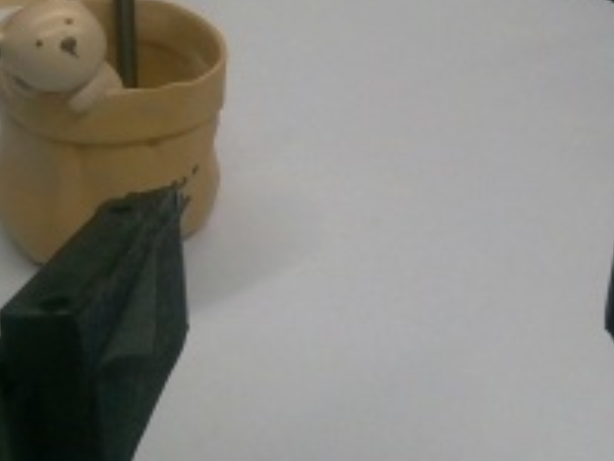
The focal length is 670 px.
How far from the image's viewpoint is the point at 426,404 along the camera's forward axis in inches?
9.34

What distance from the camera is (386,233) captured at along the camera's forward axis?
0.985 feet

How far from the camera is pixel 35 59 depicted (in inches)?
7.30

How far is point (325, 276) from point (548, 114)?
0.218 meters

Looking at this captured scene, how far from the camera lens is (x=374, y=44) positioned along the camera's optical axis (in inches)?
17.11

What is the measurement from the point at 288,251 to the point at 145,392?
196 mm

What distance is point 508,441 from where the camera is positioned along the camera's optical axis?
232 millimetres

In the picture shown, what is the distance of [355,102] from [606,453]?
0.223 m

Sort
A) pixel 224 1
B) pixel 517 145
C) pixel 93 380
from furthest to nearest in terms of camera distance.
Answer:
pixel 224 1
pixel 517 145
pixel 93 380

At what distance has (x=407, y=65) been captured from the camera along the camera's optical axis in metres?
0.422

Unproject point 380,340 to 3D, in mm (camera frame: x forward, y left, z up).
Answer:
(255, -28, -42)

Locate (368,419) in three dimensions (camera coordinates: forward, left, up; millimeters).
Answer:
(229, -21, -65)

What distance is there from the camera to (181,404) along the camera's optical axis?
220mm

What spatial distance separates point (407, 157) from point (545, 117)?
11.7cm

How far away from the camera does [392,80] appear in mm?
405

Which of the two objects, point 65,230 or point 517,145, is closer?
point 65,230

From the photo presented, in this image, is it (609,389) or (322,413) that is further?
(609,389)

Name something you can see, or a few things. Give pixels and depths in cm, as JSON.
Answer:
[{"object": "cup", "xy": [102, 132], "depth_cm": 21.3}, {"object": "bear", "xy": [50, 41], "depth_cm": 18.5}]
